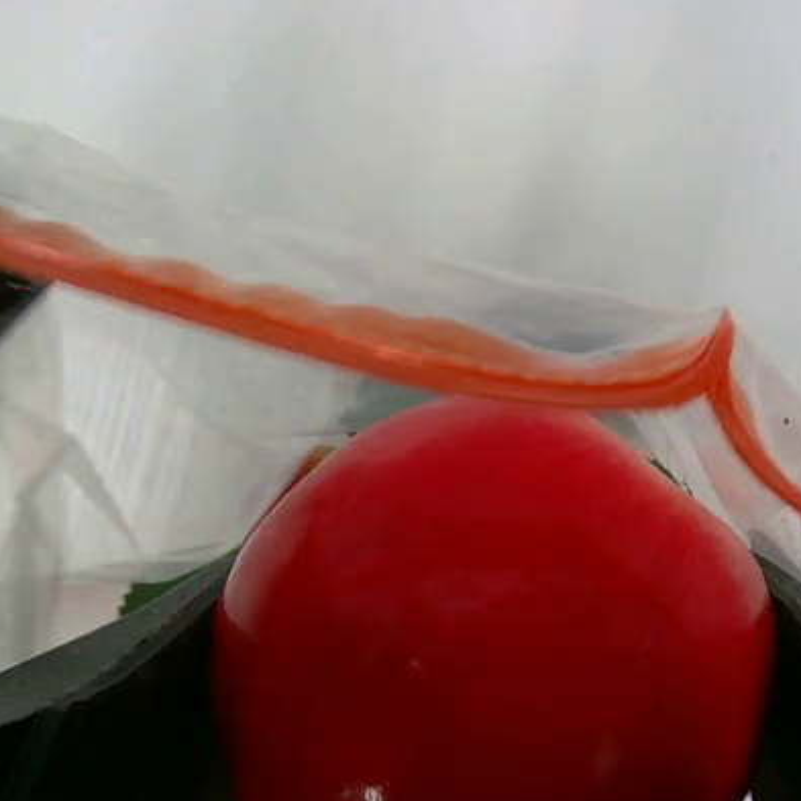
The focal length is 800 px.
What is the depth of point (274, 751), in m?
0.092
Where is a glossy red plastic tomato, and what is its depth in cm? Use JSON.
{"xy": [494, 645], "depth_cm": 8.7}
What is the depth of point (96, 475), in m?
0.279
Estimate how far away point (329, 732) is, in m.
0.088
